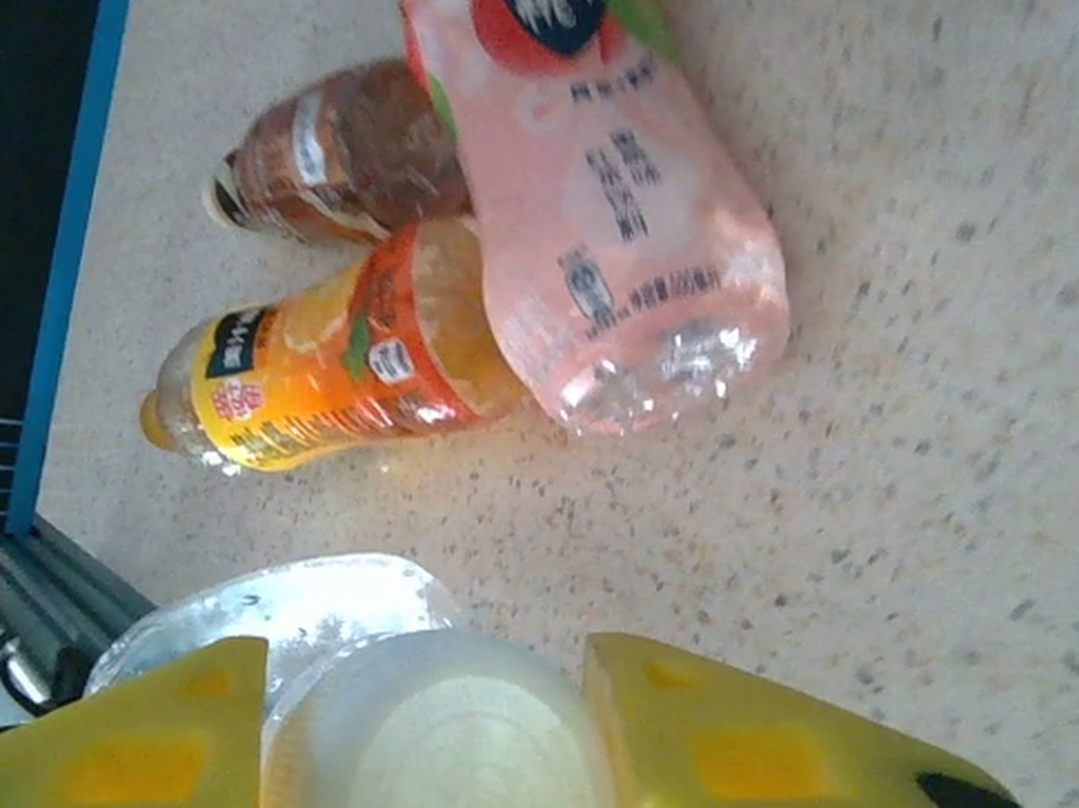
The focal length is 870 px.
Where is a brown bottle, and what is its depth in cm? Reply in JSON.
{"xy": [343, 156], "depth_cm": 26.3}
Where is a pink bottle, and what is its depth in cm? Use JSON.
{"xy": [590, 201], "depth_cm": 18.4}
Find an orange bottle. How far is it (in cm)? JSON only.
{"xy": [332, 363], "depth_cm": 25.1}
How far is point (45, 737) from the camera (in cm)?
7.0
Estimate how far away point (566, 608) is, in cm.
24.7
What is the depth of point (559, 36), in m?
0.212
